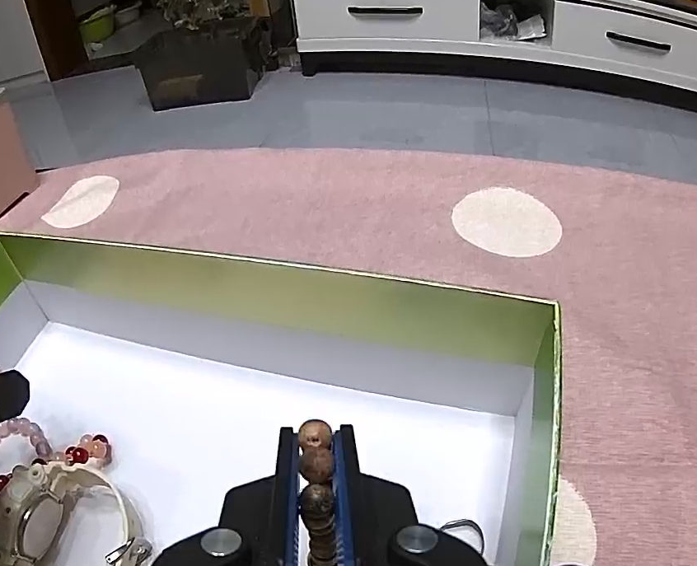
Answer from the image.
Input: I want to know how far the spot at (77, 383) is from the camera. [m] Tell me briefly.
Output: I'd say 0.24 meters.
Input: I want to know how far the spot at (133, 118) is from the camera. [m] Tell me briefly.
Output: I'd say 1.61 meters.
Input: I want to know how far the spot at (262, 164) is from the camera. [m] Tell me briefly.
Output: I'd say 0.38 meters.
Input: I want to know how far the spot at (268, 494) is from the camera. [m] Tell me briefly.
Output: I'd say 0.09 meters.
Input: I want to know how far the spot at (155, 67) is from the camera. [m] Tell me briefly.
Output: I'd say 1.52 meters.
